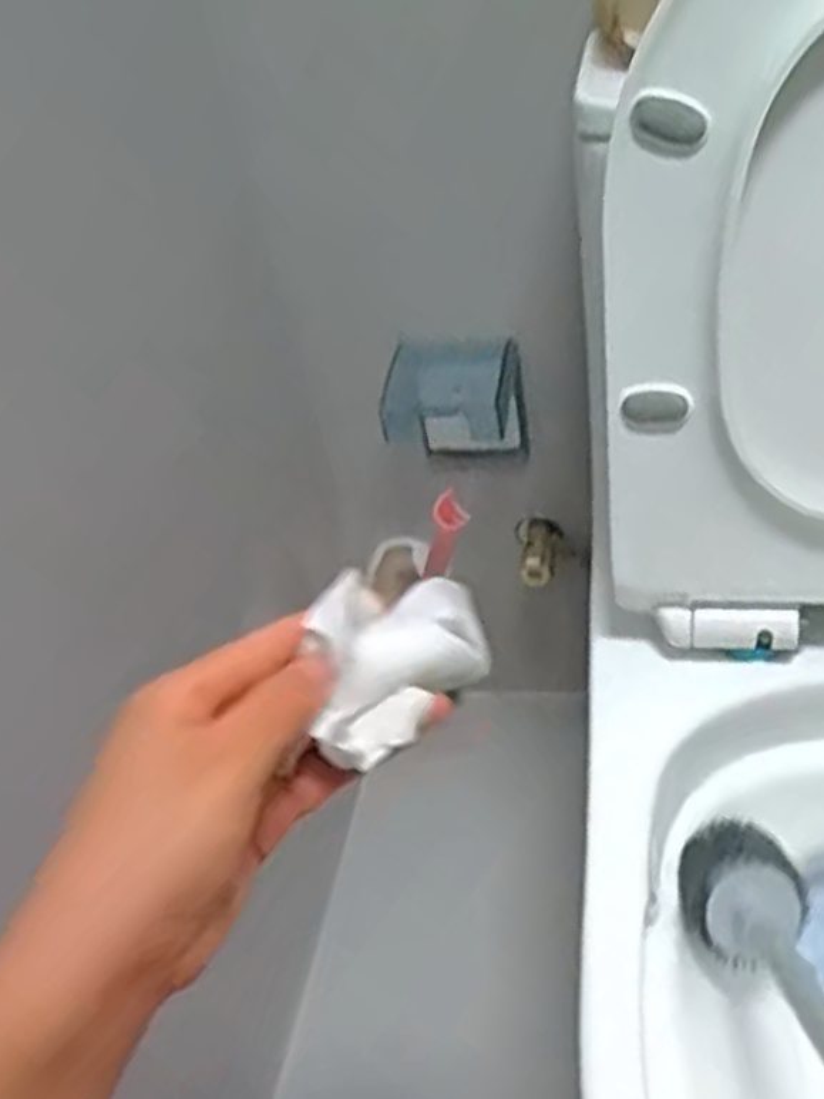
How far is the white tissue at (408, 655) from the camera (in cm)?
36.5
